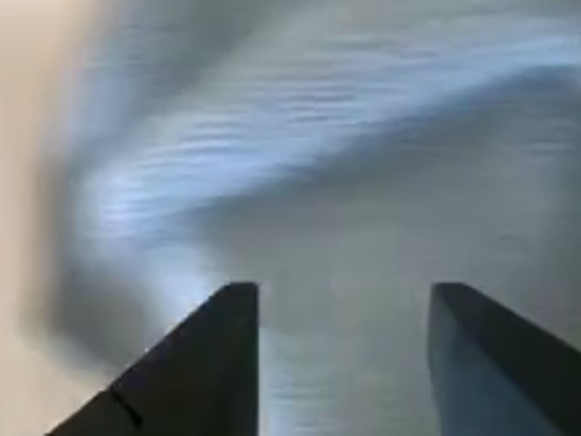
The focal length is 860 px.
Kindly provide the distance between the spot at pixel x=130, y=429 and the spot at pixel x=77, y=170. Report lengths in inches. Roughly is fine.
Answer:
around 7 inches
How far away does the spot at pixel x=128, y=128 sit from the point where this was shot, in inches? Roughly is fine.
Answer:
around 9 inches
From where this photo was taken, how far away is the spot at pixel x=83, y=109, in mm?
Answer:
around 233 millimeters
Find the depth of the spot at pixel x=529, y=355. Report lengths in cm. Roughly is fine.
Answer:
around 8 centimeters
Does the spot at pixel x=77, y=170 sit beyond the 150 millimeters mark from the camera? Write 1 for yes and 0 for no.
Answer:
1
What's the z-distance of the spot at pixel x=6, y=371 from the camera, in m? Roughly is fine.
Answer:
around 0.29 meters
